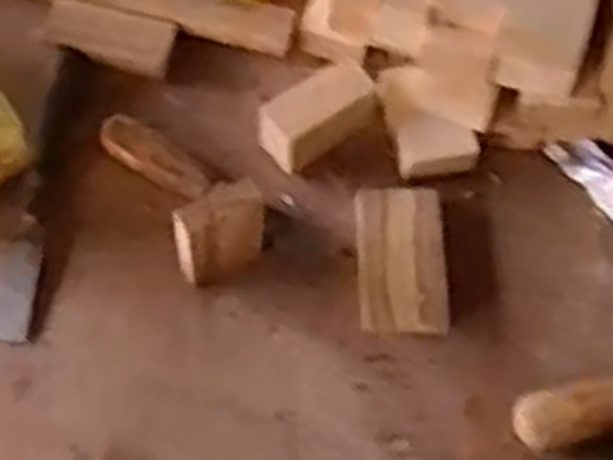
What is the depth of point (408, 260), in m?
0.66
